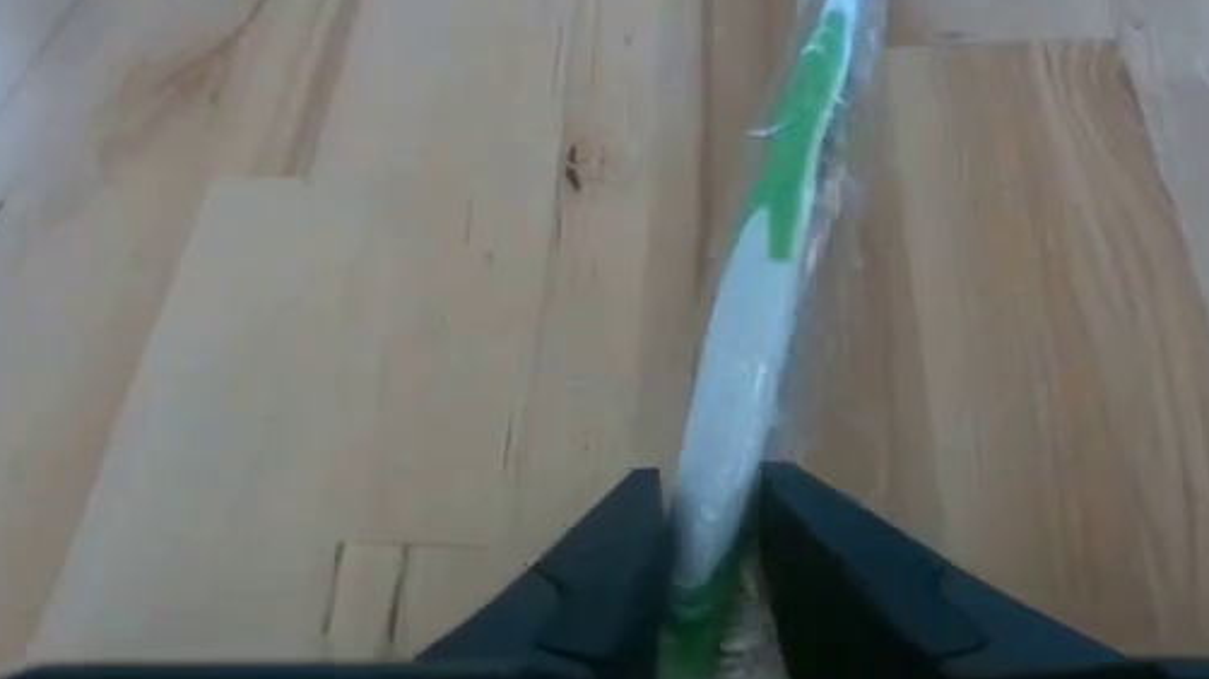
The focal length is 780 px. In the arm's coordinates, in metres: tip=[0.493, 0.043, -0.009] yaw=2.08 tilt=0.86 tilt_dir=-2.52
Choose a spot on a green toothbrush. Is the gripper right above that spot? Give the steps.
Green toothbrush: at (769, 273)
Spot straight below the gripper: (720, 487)
Offset right in the image ≈ 0.009 m
Offset up in the image ≈ 0.033 m
Image right, in the arm's axes = (cos(yaw), sin(yaw)) = (cos(2.08), sin(2.08)) = (-0.487, 0.873)
Image up, in the arm's axes = (-sin(yaw), cos(yaw)) = (-0.873, -0.487)
Move = offset right × image right + offset up × image up = 0.009 × (-0.487, 0.873) + 0.033 × (-0.873, -0.487) = (-0.033, -0.008) m
Goal = tip + move = (0.493, 0.043) + (-0.033, -0.008) = (0.460, 0.035) m
Length of the move = √((-0.033)² + (-0.008)²) = 0.034 m
Lined up (within 0.02 m)? 0.034 ≥ 0.02, so no
